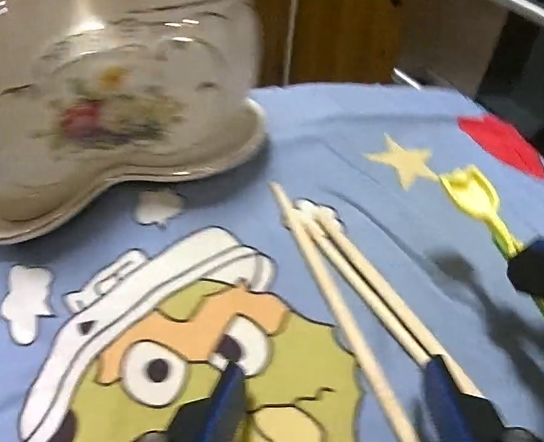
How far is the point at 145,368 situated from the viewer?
138 mm

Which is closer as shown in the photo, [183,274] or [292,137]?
[183,274]

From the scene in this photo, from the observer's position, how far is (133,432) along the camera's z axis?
11.9cm

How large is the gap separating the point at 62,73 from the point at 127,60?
28 millimetres

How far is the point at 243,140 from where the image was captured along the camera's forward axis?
0.21 m

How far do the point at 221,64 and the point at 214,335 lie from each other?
116 mm

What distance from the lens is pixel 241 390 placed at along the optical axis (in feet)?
0.36

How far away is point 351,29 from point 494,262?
73.4 cm

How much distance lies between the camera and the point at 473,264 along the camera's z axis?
0.579 ft

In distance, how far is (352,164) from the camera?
0.23m

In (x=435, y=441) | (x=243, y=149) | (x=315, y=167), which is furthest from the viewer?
(x=315, y=167)

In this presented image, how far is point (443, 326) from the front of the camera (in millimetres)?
151

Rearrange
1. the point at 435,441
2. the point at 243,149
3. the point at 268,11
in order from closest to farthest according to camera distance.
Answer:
the point at 435,441, the point at 243,149, the point at 268,11

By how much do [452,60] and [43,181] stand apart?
589 millimetres

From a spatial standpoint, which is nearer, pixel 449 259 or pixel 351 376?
pixel 351 376

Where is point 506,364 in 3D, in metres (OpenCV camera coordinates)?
(0.104, 0.062, 0.135)

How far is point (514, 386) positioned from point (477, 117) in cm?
24.4

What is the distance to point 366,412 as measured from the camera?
12.6cm

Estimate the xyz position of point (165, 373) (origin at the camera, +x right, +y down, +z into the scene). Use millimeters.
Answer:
(-44, 58, 137)

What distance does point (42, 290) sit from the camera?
160mm

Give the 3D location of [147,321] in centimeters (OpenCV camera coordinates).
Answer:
(-5.5, 4.1, 15.3)

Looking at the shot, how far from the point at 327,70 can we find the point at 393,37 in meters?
0.28

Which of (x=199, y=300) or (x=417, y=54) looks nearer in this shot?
(x=199, y=300)
